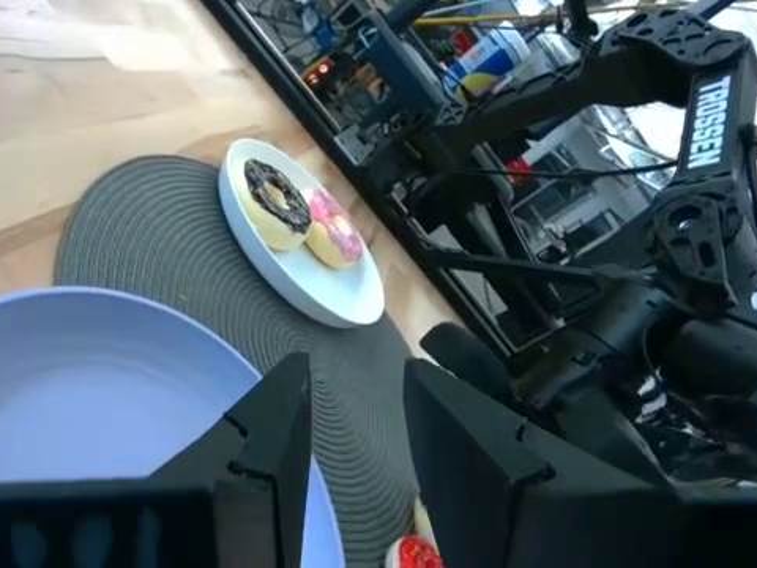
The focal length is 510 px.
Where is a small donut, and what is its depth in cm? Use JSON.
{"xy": [273, 202], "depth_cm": 40.5}
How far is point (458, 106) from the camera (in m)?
0.648
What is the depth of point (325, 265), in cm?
43.3
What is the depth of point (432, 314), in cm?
68.6
